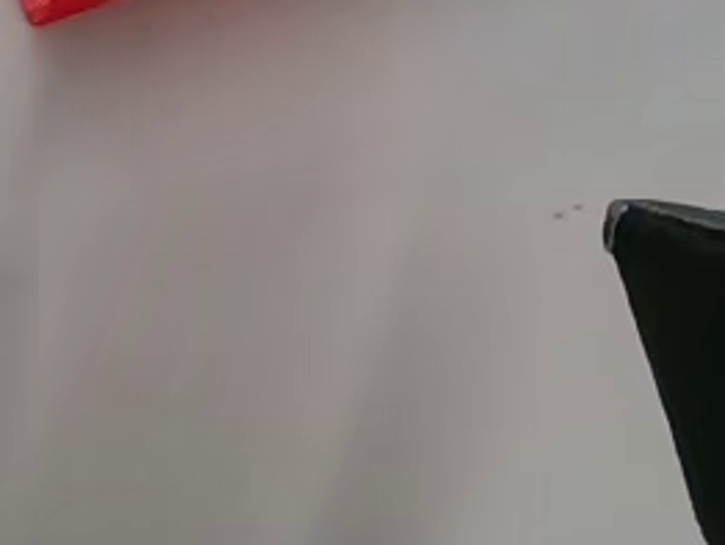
Query: Of the point at (59,183) and the point at (635,261), which has the smaller depth?
Result: the point at (635,261)
Query: How far back from the lens is the point at (164,253)? Give it in centimetres.
Result: about 17.9 centimetres
Query: How far is the point at (103,280) from me, looking through this camera? Give it in centimetres.
Result: about 17.5 centimetres
